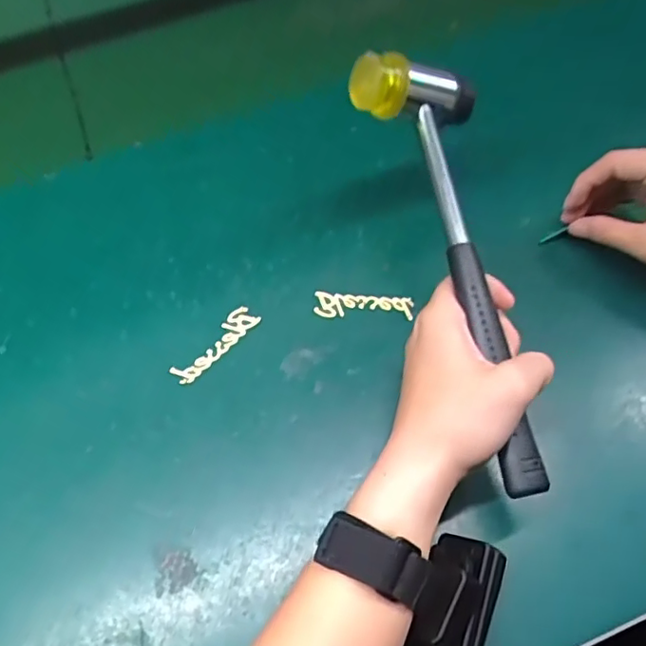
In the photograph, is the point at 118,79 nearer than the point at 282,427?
No

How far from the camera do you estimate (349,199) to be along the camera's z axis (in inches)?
17.50

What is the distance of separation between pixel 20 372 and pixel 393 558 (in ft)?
0.910

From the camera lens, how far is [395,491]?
0.271m

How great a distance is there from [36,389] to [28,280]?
0.083m

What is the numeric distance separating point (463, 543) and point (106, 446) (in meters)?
0.220

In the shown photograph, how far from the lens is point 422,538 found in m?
0.268

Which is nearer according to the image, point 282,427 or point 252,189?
point 282,427

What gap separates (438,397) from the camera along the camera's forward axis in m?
0.284

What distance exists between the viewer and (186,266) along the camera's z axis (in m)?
0.422

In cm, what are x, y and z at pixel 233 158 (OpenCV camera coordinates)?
(-7.3, -13.5, 48.0)

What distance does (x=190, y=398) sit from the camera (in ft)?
1.227

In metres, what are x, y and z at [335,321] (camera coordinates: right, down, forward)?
(0.009, -0.001, 0.393)

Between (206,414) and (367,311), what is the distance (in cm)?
12.5

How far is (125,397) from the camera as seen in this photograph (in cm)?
37.6

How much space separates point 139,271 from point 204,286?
0.049 metres

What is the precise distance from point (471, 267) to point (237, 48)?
0.392 m

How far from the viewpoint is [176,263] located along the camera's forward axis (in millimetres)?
422

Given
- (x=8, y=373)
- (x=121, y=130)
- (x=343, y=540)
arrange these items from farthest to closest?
(x=121, y=130), (x=8, y=373), (x=343, y=540)

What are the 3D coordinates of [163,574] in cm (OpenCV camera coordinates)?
(-8.8, 13.9, 32.3)

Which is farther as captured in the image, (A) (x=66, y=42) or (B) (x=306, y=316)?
(A) (x=66, y=42)

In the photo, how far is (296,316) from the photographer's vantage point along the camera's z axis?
39.7 cm

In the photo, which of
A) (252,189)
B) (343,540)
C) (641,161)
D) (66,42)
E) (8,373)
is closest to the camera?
(343,540)
